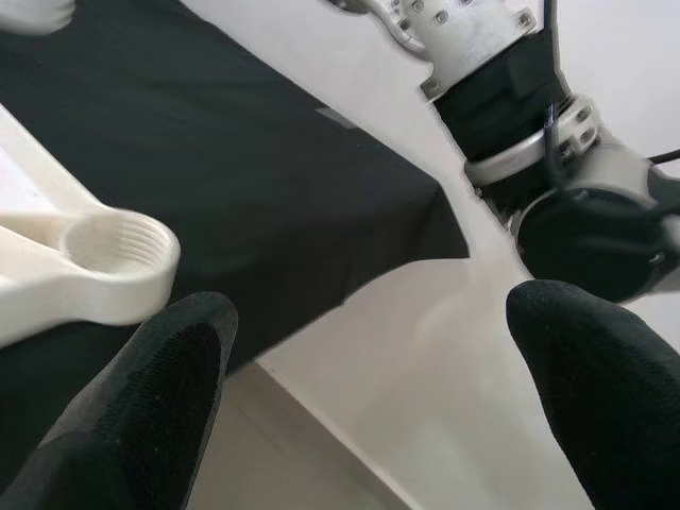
Give me the depth of pixel 327,239. Measure in m. Round it. Just the number.
0.44
Give me the depth of pixel 463,30. Measure in m. Round it. Just the number.
0.20
Give me the depth of pixel 163,252. Measure in m. Round it. Just the number.
0.24
Give me the depth of pixel 164,462. Measure in m. Round it. Just the number.
0.07
Give me the depth of pixel 547,207. Measure in m. Round it. Just the number.
0.22
Give me the depth of pixel 413,215. Measure in m. Round it. Just the number.
0.57
